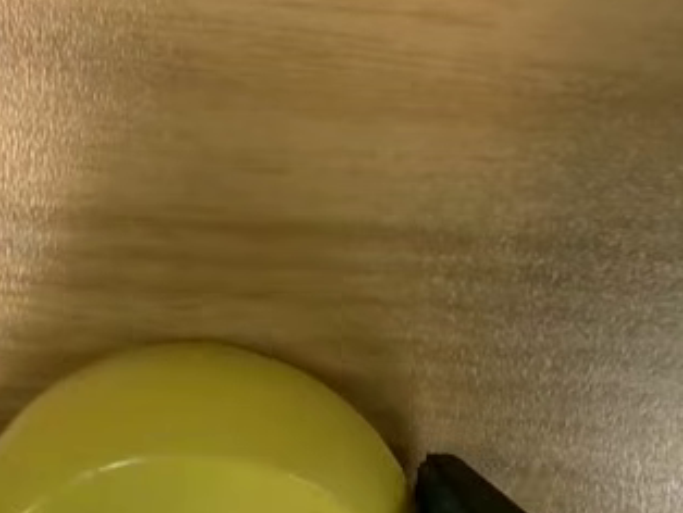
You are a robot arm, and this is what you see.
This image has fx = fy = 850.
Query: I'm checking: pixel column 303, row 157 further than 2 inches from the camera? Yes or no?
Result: yes
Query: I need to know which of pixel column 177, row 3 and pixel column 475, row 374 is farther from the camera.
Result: pixel column 475, row 374
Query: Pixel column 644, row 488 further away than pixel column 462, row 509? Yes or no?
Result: yes
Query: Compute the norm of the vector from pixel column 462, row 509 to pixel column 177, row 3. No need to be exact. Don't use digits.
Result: two inches
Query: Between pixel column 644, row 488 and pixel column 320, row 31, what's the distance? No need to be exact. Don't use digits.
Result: three inches
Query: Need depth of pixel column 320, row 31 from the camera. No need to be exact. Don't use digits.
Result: three inches
